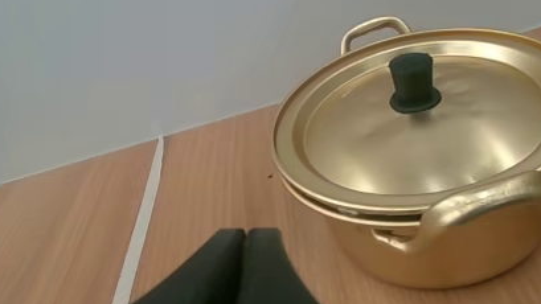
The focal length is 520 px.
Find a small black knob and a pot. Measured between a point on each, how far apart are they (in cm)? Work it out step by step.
Small black knob: pixel (412, 69), depth ≈ 27.0 cm
Pot: pixel (433, 142), depth ≈ 25.7 cm
Offset across the image ≈ 3.9 cm
Depth offset = 27.0 - 25.7 = 1.3 cm
Total distance = √(offset across the image² + depth offset²) = √(3.9² + 1.3²) = 4.1 cm
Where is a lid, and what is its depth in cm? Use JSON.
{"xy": [418, 115], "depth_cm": 27.4}
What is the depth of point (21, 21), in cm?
44.1
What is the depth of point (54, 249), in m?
0.405
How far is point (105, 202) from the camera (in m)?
0.444
